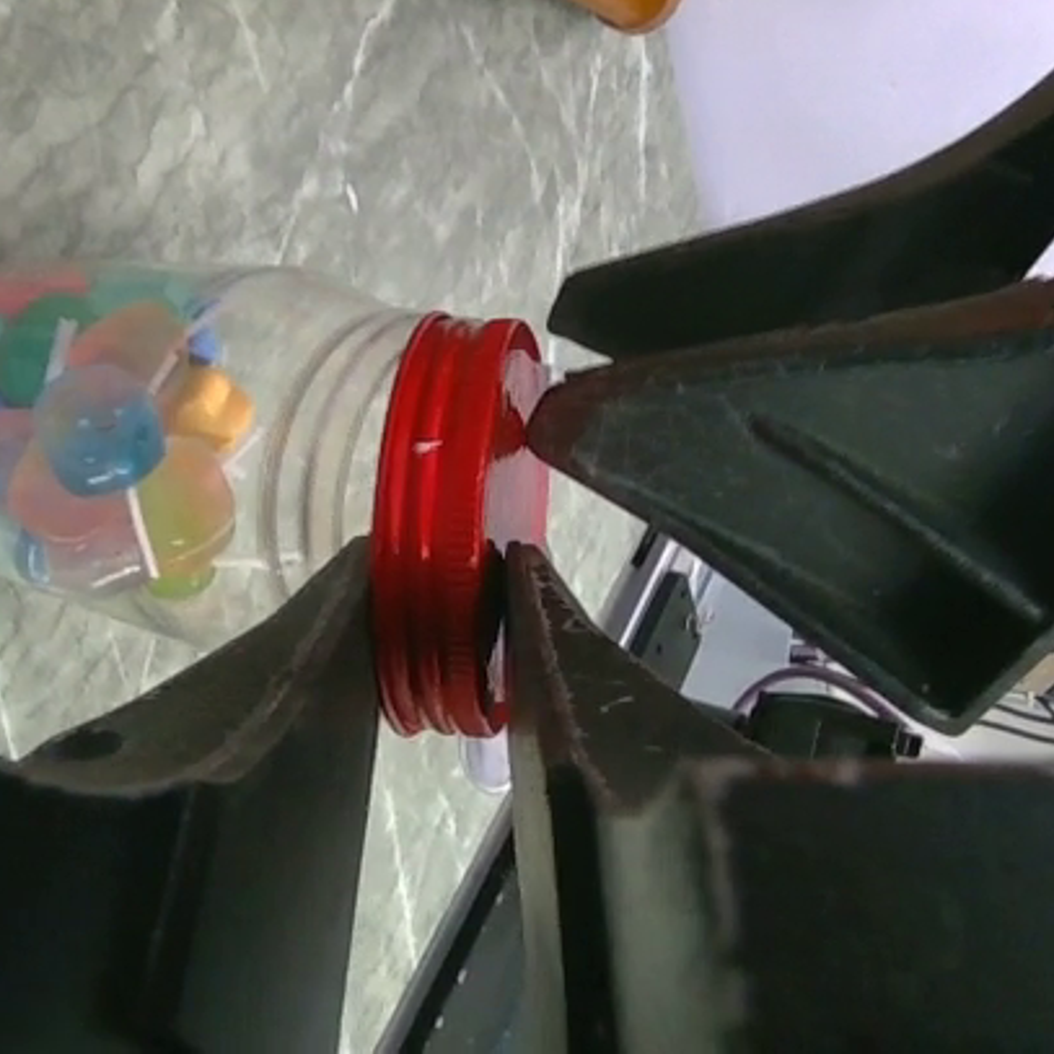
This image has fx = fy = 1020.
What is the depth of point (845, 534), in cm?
15.5
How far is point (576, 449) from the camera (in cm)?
15.7
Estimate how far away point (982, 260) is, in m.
0.190
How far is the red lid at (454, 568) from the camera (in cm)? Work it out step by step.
True size ≈ 5.9 cm
Edge pixels: (439, 729), (479, 322)
Size in pixels = √((479 - 439)² + (729 - 322)²) = 409 px
Depth = focal length × true size / size in pixels = 1020 × 5.9 / 409 = 14.7 cm
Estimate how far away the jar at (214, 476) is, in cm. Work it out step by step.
True size ≈ 7.1 cm
Edge pixels: (177, 634), (265, 267)
Size in pixels = √((265 - 177)² + (634 - 267)²) = 377 px
Depth = focal length × true size / size in pixels = 1020 × 7.1 / 377 = 19.2 cm
